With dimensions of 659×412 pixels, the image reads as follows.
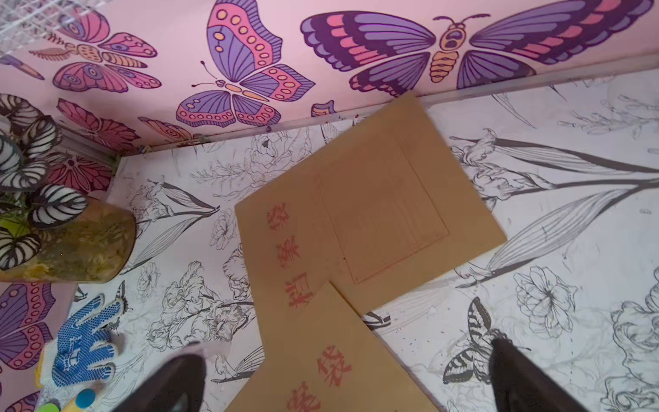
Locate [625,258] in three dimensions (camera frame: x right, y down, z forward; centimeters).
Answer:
(29.4, 4.8, 27.3)

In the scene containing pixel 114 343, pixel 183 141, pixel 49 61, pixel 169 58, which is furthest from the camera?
pixel 183 141

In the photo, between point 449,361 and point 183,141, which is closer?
point 449,361

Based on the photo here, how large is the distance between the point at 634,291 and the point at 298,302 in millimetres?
366

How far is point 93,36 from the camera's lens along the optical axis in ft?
1.344

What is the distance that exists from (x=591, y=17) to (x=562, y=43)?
1.35 inches

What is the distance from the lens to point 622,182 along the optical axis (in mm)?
289

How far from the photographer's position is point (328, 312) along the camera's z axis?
1.263 feet

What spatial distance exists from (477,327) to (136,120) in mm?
684

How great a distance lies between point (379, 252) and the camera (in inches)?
14.89

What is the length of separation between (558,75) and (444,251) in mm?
265

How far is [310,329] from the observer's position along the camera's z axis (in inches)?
15.35

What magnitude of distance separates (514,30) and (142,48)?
490 millimetres

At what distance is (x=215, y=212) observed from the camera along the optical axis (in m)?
0.528

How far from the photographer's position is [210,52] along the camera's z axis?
40.7 cm

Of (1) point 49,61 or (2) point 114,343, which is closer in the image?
(1) point 49,61

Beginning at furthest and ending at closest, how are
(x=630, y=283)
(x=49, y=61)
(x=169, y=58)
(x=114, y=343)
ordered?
(x=114, y=343) → (x=49, y=61) → (x=169, y=58) → (x=630, y=283)

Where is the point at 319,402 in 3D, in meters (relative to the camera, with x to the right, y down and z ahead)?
(-0.011, 0.220, 0.361)

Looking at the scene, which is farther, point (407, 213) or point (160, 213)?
point (160, 213)

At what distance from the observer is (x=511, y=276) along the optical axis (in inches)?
12.23

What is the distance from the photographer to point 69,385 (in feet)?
1.791

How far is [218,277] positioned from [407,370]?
31.4 centimetres

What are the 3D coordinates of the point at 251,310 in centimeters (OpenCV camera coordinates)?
(-11.3, 14.2, 43.9)
